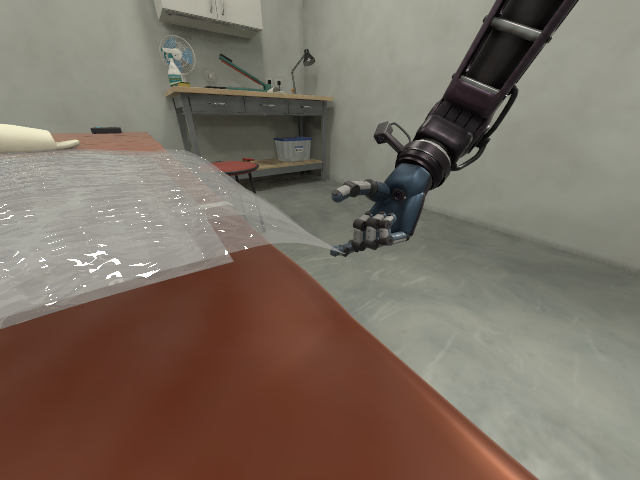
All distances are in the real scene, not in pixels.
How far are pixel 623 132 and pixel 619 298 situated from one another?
0.774m

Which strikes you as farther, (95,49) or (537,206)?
(95,49)

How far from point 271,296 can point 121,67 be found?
2879mm

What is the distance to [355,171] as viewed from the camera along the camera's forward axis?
2567 mm

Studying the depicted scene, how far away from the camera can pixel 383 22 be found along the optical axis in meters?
1.869

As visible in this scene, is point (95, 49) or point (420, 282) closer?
point (420, 282)

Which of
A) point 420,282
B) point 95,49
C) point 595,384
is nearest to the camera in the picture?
point 595,384

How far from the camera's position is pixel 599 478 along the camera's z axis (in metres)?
0.496

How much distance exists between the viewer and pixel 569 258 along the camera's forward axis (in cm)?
128.9

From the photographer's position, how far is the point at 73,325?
77 mm

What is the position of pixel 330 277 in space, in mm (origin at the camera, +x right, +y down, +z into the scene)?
(51, 183, 1128)

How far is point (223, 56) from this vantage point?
7.074 feet

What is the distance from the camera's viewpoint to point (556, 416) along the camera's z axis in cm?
60.0

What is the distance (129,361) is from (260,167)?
250.2 cm

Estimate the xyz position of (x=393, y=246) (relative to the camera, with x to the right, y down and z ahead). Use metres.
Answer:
(0.446, 0.039, 1.406)

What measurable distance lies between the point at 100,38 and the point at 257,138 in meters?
1.422

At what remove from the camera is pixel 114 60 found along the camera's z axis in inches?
74.97

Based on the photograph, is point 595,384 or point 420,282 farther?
point 420,282

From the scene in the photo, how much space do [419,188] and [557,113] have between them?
164.1 centimetres

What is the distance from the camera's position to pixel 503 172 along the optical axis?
1.497 meters

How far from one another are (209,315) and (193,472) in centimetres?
4.3

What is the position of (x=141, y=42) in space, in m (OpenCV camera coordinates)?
(-1.506, -1.667, 1.954)

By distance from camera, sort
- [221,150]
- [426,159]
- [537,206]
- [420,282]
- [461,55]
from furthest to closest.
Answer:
1. [221,150]
2. [461,55]
3. [537,206]
4. [420,282]
5. [426,159]
